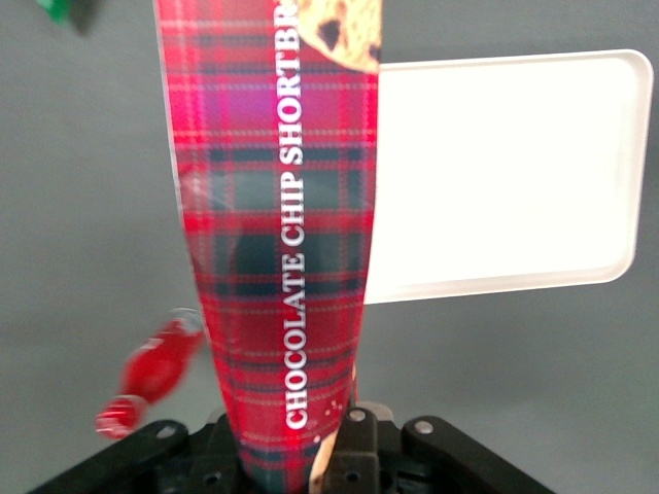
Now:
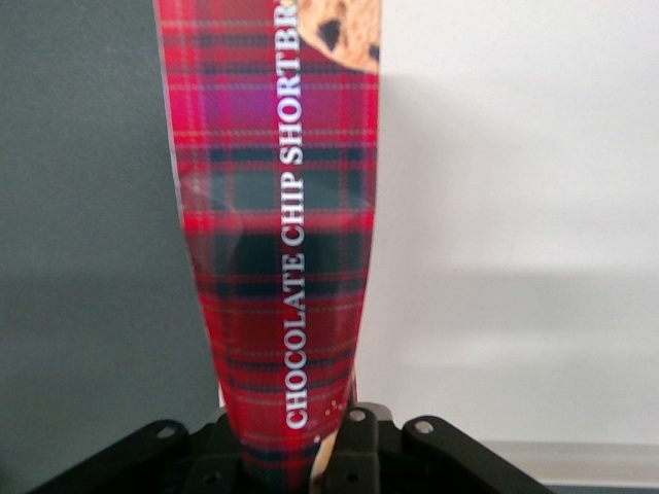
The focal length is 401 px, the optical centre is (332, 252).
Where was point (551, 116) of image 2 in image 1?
[463, 137]
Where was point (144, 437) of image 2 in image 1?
on the gripper
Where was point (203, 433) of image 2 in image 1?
on the gripper
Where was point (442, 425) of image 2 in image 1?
on the gripper
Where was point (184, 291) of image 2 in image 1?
hidden
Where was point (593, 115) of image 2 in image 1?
[480, 135]
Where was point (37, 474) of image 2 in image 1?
hidden
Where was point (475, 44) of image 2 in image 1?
[428, 109]
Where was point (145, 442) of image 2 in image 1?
on the gripper
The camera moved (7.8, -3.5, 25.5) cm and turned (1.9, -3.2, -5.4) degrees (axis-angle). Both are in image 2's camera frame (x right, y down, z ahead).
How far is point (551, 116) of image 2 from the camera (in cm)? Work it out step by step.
In image 1: (463, 137)
Lens distortion: small
With the camera's turn undone = (463, 137) rotated by (-1.9, 3.2, 5.4) degrees = (497, 163)
Shift in x = 497 - 551 = -54 px
Pixels from centre = 497 - 332 = 165 px
Depth = (focal length * move right - pixels from centre * move ahead) / shift = (401 * 7.8 - 165 * 25.5) / (-54) = (3127.8 - 4207.5) / (-54) = -1079.7 / (-54) = 20.0 cm
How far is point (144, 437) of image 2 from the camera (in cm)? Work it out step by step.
In image 1: it moves with the camera, so can't triangulate
Depth by eye ≈ 10.6 cm
